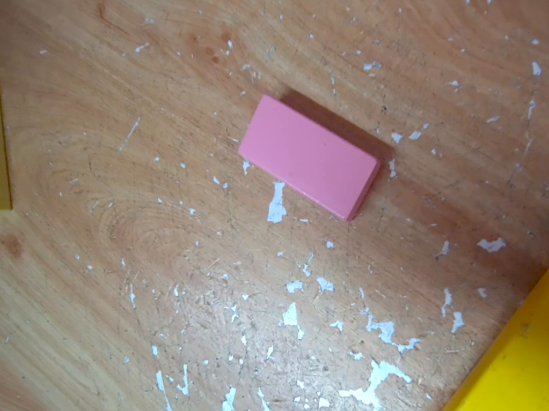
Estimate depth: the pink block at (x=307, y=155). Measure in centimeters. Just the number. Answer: 16.0
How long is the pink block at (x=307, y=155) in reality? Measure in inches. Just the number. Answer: 2.4
